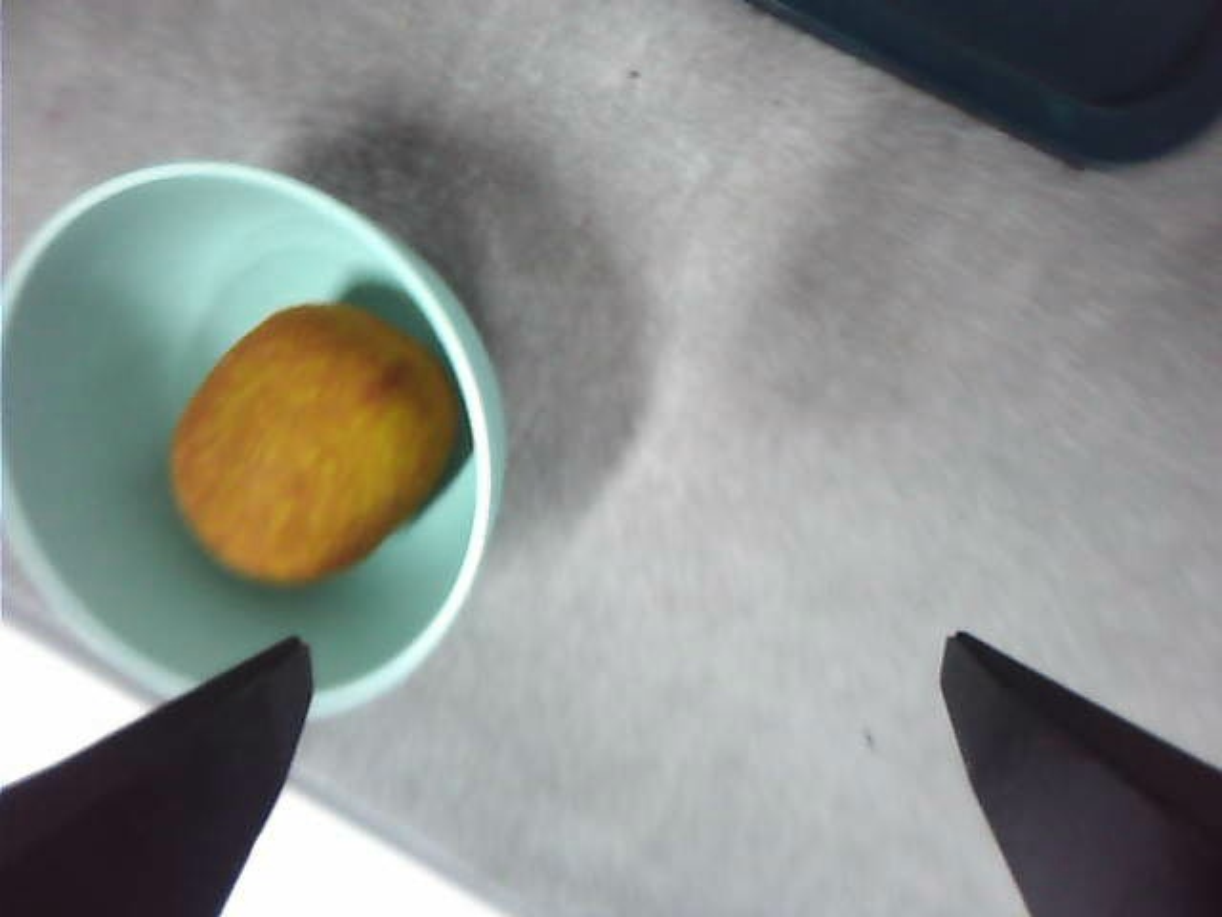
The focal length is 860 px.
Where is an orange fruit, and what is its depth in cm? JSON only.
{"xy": [310, 440], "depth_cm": 19.4}
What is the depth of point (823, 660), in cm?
23.0
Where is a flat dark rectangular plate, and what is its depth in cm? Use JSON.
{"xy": [1041, 65], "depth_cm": 18.9}
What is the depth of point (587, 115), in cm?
21.2
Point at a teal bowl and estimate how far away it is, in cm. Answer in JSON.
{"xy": [115, 251], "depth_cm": 19.3}
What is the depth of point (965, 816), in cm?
23.1
